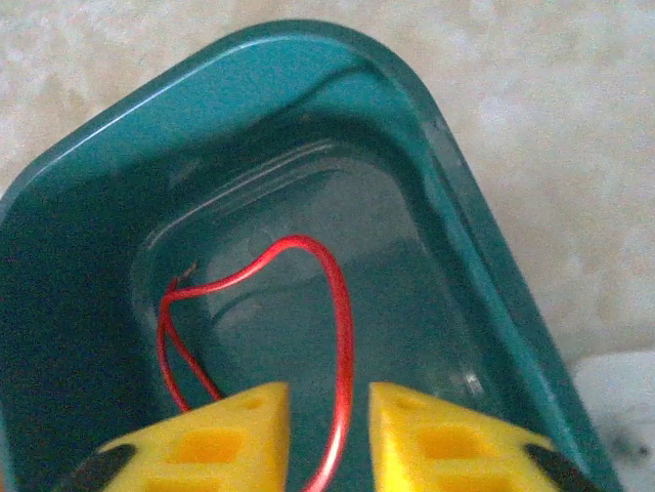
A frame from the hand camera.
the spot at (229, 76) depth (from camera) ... 0.12 m
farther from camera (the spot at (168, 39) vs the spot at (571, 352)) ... the spot at (168, 39)
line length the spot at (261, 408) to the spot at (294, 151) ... 0.12 m
